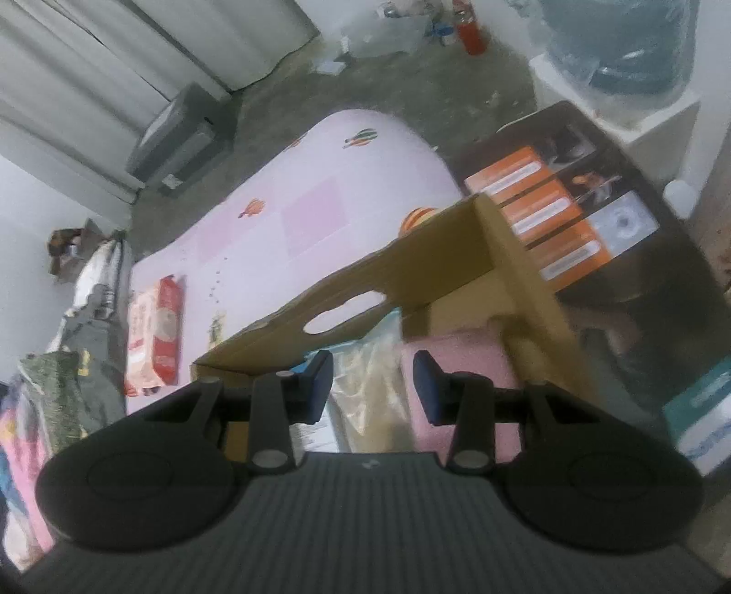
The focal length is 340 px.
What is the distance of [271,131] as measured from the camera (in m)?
1.476

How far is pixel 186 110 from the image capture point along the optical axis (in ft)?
4.806

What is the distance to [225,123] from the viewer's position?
1767 mm

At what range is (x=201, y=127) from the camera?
1520 mm

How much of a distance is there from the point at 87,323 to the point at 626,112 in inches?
41.39

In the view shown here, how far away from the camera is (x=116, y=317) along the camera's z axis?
0.597 metres

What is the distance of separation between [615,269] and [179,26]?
2258 mm

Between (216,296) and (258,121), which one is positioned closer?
(216,296)

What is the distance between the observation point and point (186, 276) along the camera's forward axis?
523 mm

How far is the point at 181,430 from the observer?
0.062m

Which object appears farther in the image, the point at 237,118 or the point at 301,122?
the point at 237,118

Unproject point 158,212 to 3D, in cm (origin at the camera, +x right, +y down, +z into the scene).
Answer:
(-137.8, -48.6, 185.4)

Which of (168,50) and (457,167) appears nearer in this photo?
(457,167)

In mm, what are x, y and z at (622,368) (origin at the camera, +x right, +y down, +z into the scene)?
(224, 73, 240)

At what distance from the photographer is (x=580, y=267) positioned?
289 mm

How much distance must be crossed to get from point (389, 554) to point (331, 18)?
76.48 inches

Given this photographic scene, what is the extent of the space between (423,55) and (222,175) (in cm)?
113.1

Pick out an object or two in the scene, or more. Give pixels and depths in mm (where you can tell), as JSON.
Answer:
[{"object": "clear bag", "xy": [375, 379]}, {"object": "red-and-white soft pack", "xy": [155, 333], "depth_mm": 475}]
